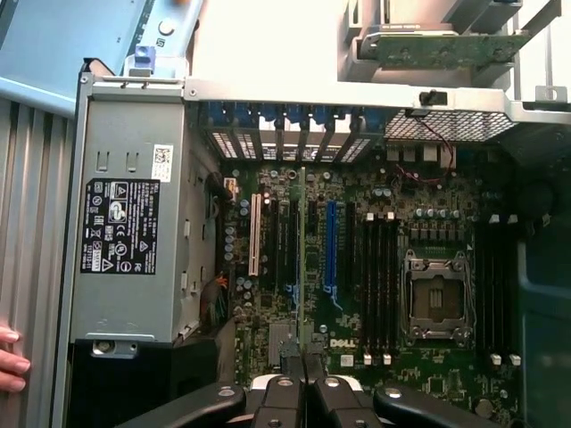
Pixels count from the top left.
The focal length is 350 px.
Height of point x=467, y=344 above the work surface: 2.9 cm
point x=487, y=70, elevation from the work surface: 3.4 cm
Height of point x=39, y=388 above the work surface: 0.0 cm
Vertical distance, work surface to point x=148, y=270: 16.6 cm
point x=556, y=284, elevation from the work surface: 7.7 cm
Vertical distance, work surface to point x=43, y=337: 0.0 cm
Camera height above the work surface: 40.3 cm
